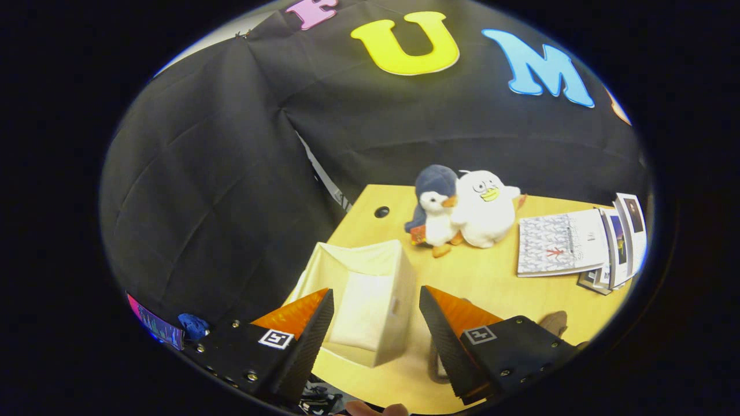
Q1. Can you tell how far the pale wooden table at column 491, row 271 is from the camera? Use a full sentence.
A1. The distance between the camera and the pale wooden table at column 491, row 271 comes out to 0.383 meters.

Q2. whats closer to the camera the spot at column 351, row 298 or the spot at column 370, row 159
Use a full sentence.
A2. Between the spot at column 351, row 298 and the spot at column 370, row 159, the lens is nearest to the spot at column 351, row 298.

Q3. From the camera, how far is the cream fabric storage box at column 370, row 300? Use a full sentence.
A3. The distance between the lens and the cream fabric storage box at column 370, row 300 is 0.444 meters.

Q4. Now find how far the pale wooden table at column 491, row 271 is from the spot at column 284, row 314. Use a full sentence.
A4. As the crow flies, the spot at column 284, row 314 to the pale wooden table at column 491, row 271 is 0.455 meters.

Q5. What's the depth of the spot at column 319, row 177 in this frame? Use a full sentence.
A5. From the viewpoint of this photo, the spot at column 319, row 177 is 1.058 meters away.

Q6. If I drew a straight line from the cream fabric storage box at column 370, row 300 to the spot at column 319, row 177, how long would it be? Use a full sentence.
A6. In the real scene, the cream fabric storage box at column 370, row 300 and the spot at column 319, row 177 are separated by 0.856 meters, point to point.

